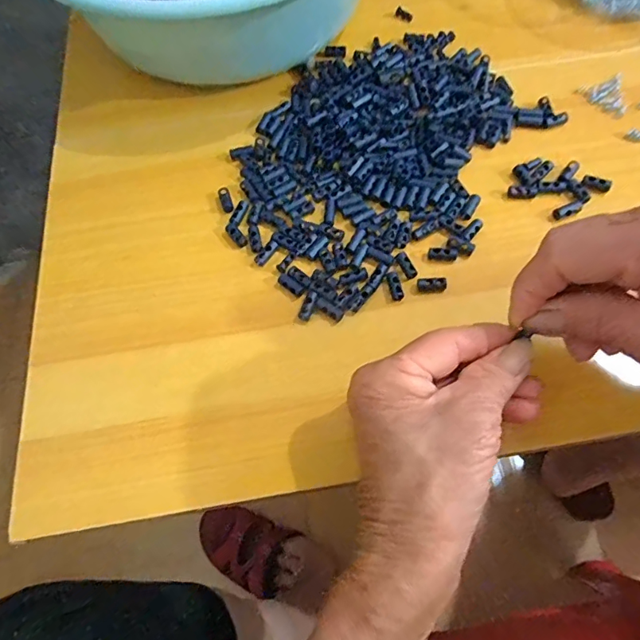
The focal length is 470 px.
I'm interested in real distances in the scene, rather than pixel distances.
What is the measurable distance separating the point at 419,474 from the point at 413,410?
2.7 cm

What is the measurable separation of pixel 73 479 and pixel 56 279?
0.14 meters

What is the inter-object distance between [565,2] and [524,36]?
61mm

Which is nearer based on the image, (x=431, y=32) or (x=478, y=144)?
(x=478, y=144)

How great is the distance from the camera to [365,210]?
329 mm

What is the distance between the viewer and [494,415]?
20.3cm

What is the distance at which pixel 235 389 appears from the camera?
0.936 ft

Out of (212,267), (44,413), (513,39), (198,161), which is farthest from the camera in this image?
(513,39)

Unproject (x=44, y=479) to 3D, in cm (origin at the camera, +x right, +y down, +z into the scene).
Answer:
(-15.3, 8.8, 26.2)

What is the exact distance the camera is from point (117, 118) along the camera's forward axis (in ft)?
1.25

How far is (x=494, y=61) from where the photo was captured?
0.39 metres

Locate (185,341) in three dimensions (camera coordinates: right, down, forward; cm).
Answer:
(-8.5, 1.3, 29.9)

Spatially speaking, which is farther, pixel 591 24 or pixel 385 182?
pixel 591 24

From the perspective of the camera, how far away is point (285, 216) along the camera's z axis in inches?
13.02

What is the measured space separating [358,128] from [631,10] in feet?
0.86

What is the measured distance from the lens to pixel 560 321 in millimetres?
219

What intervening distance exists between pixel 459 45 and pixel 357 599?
421 millimetres

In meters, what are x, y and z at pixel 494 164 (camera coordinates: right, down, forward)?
(0.128, -0.114, 0.347)

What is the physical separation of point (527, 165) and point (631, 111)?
0.330ft

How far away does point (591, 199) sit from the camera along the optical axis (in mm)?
328

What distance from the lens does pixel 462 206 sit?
325 mm

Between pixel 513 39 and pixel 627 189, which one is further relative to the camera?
pixel 513 39

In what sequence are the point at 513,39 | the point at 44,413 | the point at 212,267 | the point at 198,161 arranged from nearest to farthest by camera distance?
the point at 44,413 < the point at 212,267 < the point at 198,161 < the point at 513,39
